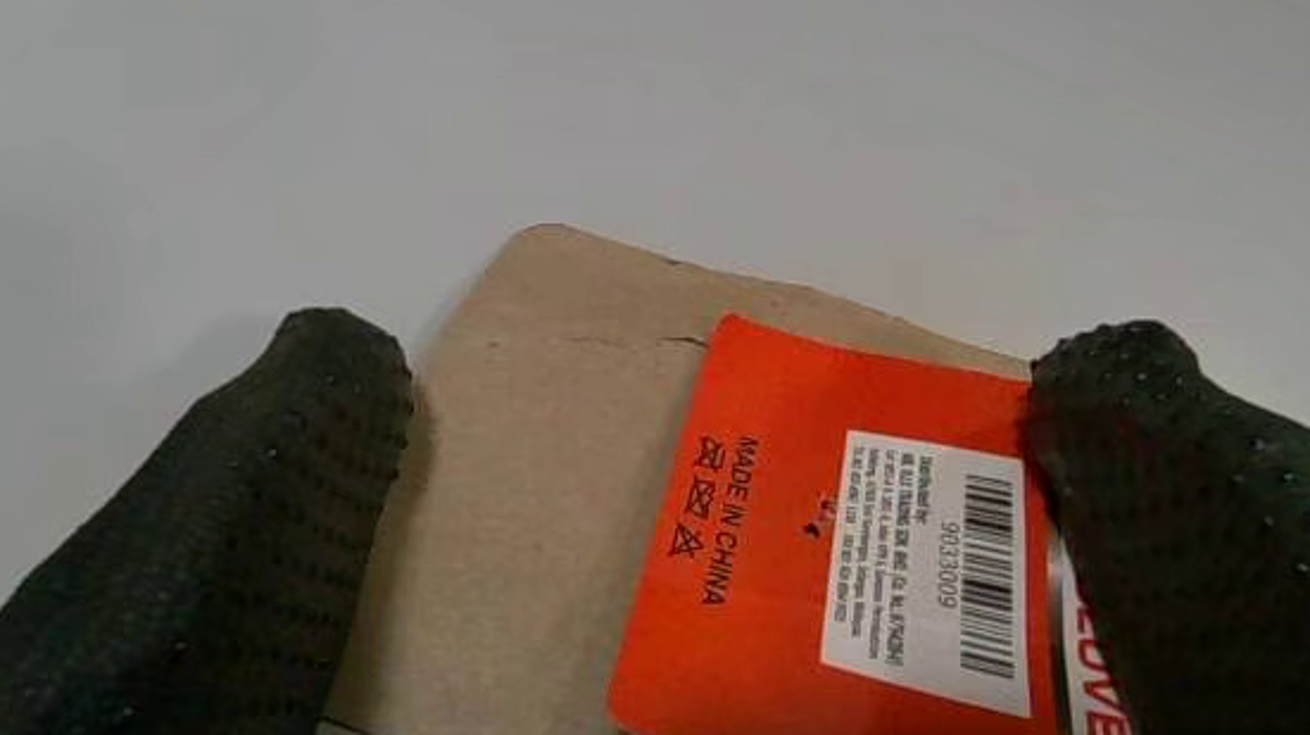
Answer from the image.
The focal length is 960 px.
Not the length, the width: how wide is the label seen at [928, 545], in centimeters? It measures about 2.0 centimeters.
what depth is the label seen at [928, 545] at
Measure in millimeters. Close to 102 millimeters.
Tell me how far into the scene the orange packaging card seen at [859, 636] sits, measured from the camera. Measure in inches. Looks like 3.7 inches.
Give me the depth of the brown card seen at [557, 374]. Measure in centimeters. 12.1 centimeters or so.
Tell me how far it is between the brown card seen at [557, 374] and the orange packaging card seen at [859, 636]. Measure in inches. About 1.9 inches, straight-line.
